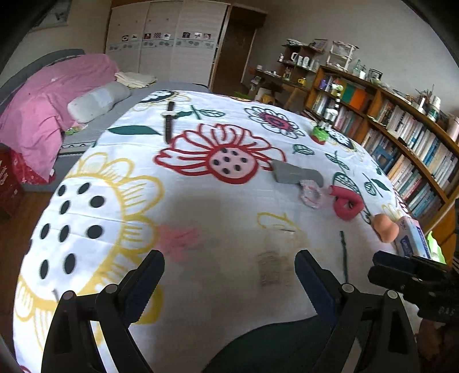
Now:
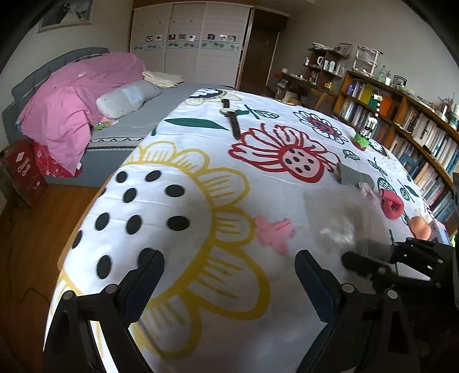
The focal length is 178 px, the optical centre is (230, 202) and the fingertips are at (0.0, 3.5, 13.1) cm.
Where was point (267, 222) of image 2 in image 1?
[172, 230]
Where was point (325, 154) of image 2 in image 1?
[266, 151]
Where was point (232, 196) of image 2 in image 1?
[143, 204]
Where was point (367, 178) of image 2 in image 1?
[313, 174]
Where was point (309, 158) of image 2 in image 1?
[243, 157]
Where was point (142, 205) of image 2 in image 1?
[72, 216]
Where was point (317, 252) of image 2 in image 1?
[222, 260]
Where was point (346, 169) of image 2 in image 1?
[284, 166]
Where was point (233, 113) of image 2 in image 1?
[171, 116]
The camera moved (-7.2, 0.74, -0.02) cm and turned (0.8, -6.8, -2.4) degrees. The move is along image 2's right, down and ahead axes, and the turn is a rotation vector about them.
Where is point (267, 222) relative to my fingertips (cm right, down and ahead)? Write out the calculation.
Same point in image 1: (172, 230)
Lens distortion: small
Without the rotation = (172, 230) rotated by (-0.8, 6.8, 2.4) degrees = (193, 230)
Disparity in x = 193 − 267 = -74 px
Pixels from centre = 193 − 230 = -37 px
Depth = (focal length × move right − pixels from centre × move ahead) ÷ disparity = (178 × (-7.2) − (-37) × (-0.02)) ÷ (-74) = (-1281.6 − 0.74) ÷ (-74) = -1282.34 ÷ (-74) = 17.3 cm
Right of the camera = (x − centre x) × depth ÷ focal length = (267 − 230) × 17.3 ÷ 178 = 3.6 cm
Down from the camera = (y − centre y) × depth ÷ focal length = (222 − 202) × 17.3 ÷ 178 = 1.9 cm
From the fingertips = (right, down, depth) − fingertips = (3.6, 1.9, 17.3) − (0.0, 3.5, 13.1) = (3.6, -1.6, 4.2) cm
Between the fingers? no
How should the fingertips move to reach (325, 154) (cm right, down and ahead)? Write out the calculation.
Same point in image 1: (266, 151)
Lens distortion: too large to triangulate
Depth ≈ 27.6 cm
Right of the camera ≈ 16.9 cm
Down from the camera ≈ -8.6 cm
From the fingertips = (right, down, depth) − fingertips = (16.9, -8.6, 27.6) − (0.0, 3.5, 13.1) = (16.9, -12.1, 14.5) cm
Between the fingers? no
